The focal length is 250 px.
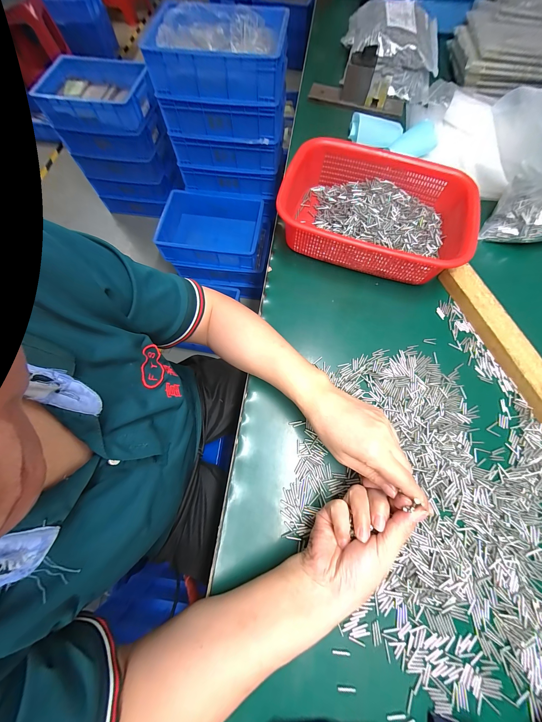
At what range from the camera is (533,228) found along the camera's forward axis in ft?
1.332

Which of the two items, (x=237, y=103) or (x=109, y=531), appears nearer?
(x=109, y=531)

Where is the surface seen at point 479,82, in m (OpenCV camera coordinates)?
(0.471, -0.630, 0.563)

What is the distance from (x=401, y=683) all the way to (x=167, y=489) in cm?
29.6

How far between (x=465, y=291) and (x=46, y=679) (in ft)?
1.923

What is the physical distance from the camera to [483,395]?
34.7cm

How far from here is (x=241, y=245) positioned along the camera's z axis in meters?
1.163

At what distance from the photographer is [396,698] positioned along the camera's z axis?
240 mm

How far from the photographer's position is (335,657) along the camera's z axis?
0.822 ft

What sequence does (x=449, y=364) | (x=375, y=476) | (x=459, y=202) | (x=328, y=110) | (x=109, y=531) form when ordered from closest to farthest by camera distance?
(x=109, y=531) → (x=375, y=476) → (x=449, y=364) → (x=459, y=202) → (x=328, y=110)

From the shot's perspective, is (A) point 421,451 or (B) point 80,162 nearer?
(A) point 421,451

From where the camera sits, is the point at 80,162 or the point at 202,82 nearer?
the point at 202,82

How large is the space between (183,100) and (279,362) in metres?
1.015

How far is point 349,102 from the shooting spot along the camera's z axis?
21.95 inches

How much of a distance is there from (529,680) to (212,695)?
309 millimetres

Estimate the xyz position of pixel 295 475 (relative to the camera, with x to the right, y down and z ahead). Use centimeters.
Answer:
(3.0, 14.3, 31.1)

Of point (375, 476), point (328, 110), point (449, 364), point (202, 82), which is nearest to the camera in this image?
point (375, 476)

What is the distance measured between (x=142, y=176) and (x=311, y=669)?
5.518ft

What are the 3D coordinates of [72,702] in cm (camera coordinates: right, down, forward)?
(-13.3, 22.9, 16.7)

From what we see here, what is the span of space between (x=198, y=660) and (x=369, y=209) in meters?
0.578

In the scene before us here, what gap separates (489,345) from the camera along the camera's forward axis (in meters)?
0.367

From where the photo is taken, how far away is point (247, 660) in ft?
0.674

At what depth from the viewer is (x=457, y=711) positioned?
0.783 feet
